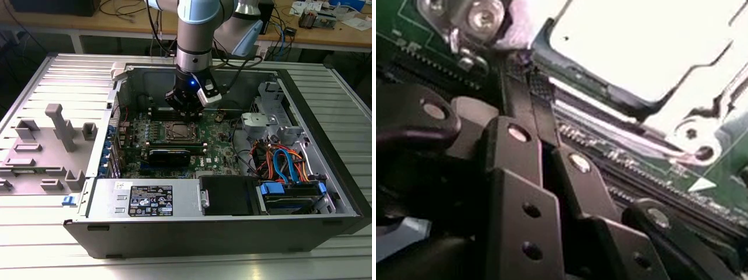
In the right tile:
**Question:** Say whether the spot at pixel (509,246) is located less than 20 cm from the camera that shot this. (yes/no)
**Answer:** Yes

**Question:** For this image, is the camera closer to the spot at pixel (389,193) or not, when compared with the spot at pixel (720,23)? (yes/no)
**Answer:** Yes

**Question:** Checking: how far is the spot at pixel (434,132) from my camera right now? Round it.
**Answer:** About 10 cm

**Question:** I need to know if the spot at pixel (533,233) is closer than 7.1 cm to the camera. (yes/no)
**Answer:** No

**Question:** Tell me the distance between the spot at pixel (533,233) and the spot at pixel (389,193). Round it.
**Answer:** About 3 cm

